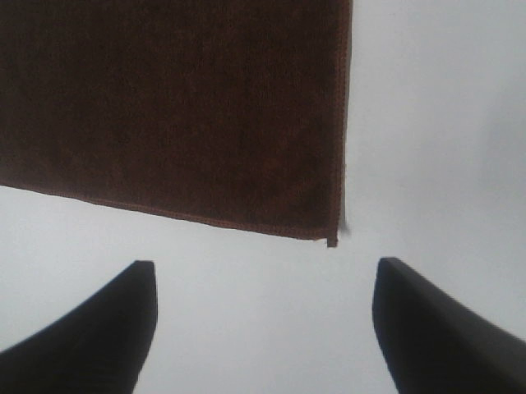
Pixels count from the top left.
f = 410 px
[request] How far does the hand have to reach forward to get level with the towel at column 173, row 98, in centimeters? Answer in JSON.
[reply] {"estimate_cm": 14.4}
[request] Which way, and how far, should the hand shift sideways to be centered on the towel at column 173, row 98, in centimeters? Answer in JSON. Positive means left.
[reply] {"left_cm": 5.0}
